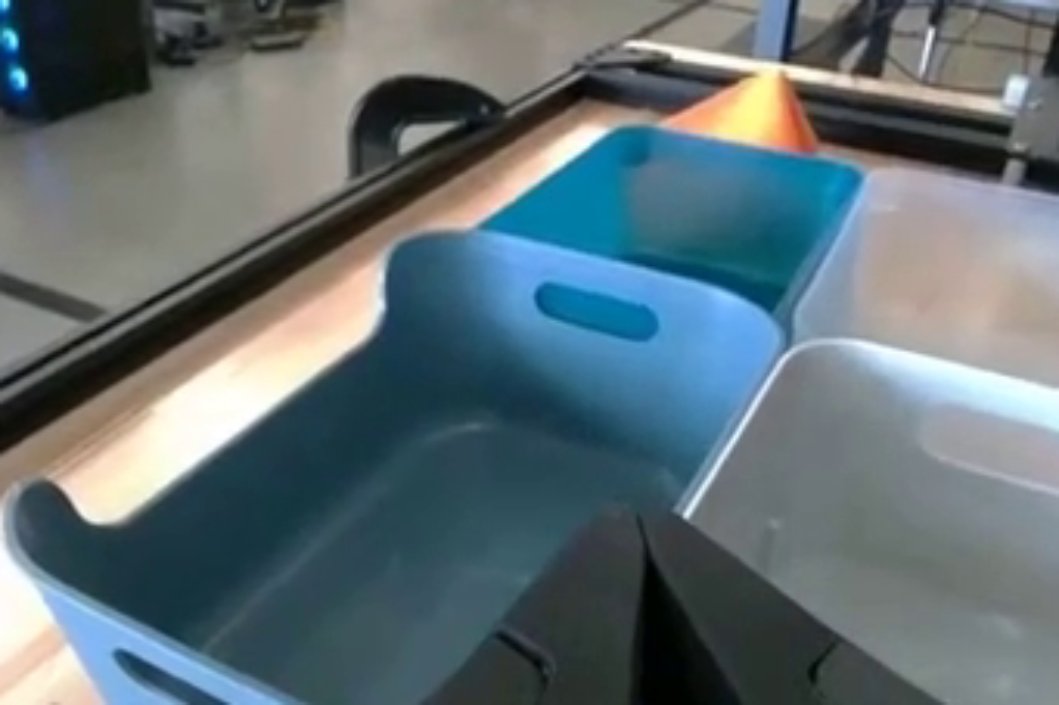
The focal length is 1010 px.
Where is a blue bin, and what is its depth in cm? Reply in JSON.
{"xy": [274, 607], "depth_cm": 30.9}
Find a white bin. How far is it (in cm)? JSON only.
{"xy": [1032, 538], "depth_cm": 30.0}
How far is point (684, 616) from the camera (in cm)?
8.1
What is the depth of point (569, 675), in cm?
6.9
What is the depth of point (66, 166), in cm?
291.1
